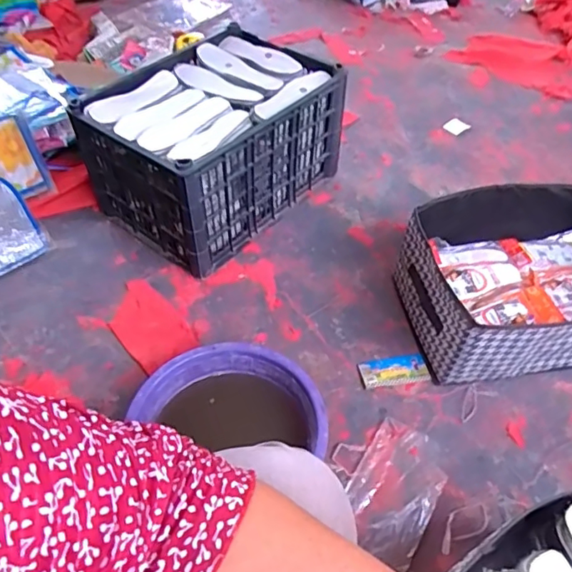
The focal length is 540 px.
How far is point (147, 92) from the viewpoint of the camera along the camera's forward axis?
1160mm

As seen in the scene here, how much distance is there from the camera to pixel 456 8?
198.7 cm

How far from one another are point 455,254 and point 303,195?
1.346 ft

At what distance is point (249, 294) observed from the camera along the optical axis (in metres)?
1.113

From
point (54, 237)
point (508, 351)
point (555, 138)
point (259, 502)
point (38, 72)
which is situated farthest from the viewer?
point (38, 72)

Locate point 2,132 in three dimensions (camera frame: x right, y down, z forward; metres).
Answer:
(-0.704, -0.382, 1.335)

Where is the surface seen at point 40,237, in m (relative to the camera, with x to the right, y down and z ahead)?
(-0.561, -0.110, 1.228)

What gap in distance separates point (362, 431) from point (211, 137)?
2.028 ft

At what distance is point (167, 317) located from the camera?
1081 millimetres

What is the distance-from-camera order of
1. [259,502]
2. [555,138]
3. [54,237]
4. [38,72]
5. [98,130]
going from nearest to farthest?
[259,502], [98,130], [54,237], [555,138], [38,72]

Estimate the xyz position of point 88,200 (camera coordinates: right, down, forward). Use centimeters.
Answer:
(-48.9, -21.3, 133.3)

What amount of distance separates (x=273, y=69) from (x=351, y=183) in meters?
0.332

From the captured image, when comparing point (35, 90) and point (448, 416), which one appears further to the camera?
point (35, 90)

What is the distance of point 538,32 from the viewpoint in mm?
1854

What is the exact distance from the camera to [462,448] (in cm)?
87.8

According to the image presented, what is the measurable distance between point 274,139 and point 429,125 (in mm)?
595

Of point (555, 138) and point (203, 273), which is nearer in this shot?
point (203, 273)

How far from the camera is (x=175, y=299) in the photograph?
1113 millimetres

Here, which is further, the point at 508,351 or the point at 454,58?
the point at 454,58

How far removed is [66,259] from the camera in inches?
48.28

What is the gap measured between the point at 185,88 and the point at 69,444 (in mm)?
1067

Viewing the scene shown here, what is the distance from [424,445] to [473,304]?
28.6 centimetres

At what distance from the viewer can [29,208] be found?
1319mm
